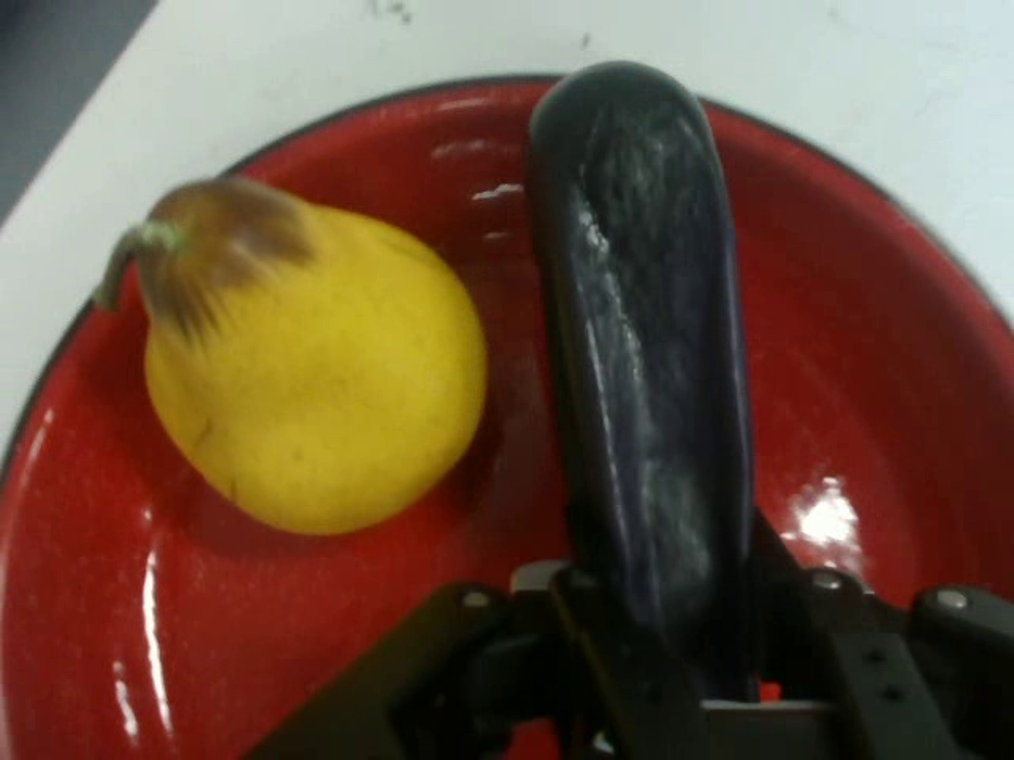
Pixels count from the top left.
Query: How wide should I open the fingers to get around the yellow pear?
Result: 8.4 centimetres
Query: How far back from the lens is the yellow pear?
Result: Maybe 19.3 centimetres.
